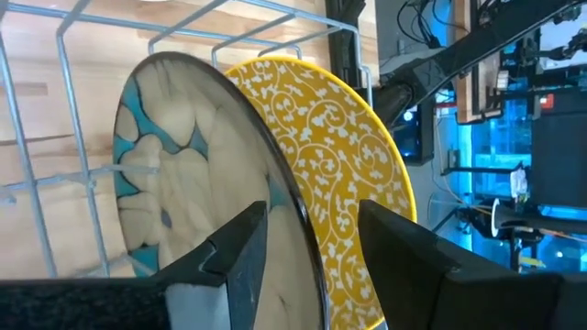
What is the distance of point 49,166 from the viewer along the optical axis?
0.244 meters

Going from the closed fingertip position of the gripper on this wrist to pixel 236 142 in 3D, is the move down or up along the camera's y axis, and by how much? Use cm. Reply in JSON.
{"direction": "up", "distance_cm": 2.8}

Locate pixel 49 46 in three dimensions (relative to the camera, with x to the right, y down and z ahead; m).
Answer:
(-0.200, -0.095, 0.243)

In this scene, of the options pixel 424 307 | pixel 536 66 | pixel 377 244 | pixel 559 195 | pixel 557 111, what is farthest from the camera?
pixel 559 195

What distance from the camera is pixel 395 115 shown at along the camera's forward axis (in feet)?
1.569

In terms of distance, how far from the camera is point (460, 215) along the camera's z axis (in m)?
3.754

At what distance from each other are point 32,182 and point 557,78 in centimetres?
281.1

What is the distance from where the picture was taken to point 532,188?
3325mm

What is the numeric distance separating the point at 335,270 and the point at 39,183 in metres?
0.244

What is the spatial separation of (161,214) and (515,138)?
4137 mm

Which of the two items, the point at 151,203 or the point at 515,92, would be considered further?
the point at 515,92

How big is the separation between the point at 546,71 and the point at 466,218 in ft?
7.017

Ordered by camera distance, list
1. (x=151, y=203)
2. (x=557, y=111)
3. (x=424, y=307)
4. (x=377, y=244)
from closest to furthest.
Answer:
(x=424, y=307)
(x=377, y=244)
(x=151, y=203)
(x=557, y=111)

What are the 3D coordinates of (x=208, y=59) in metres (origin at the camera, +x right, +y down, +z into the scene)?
(-0.099, -0.122, 0.352)

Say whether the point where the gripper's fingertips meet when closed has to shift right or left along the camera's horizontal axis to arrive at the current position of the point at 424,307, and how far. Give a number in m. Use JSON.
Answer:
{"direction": "right", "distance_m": 0.018}

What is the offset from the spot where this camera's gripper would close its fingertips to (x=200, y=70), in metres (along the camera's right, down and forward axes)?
(-0.050, -0.058, 0.018)

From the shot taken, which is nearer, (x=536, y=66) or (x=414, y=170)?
(x=536, y=66)

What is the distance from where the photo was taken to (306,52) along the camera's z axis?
0.482 meters

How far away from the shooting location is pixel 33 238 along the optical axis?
0.238 meters

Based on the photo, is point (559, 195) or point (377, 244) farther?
point (559, 195)

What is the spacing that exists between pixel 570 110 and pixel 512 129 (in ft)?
2.527

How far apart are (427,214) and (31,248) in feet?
11.694

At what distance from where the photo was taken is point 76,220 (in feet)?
0.850

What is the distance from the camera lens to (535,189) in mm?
3311

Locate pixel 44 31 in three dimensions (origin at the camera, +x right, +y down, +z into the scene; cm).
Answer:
(-20.1, -10.6, 24.0)

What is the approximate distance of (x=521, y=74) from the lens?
7.035 feet

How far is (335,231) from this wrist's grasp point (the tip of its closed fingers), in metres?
0.105
